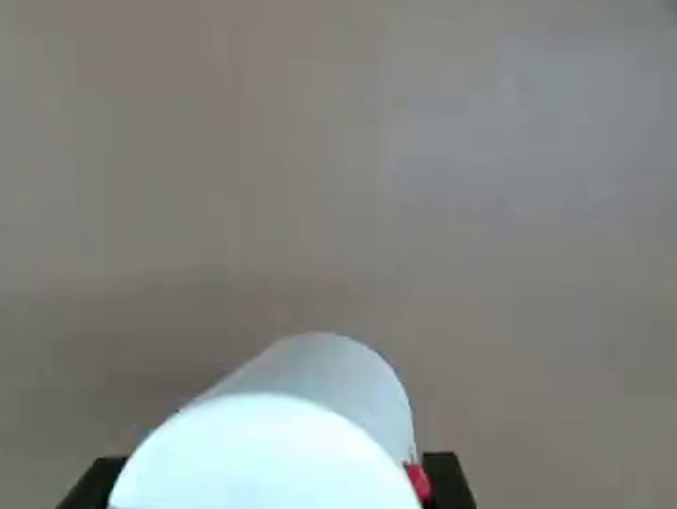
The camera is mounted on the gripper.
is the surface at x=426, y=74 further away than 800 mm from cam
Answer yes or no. No.
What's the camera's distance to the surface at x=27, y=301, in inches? 19.4 in.
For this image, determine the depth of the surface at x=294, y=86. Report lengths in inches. 18.9 in.
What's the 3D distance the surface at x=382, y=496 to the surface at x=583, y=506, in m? 0.429 m.
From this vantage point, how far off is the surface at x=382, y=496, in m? 0.122 m.
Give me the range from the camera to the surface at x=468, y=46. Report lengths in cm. 47.6 cm.
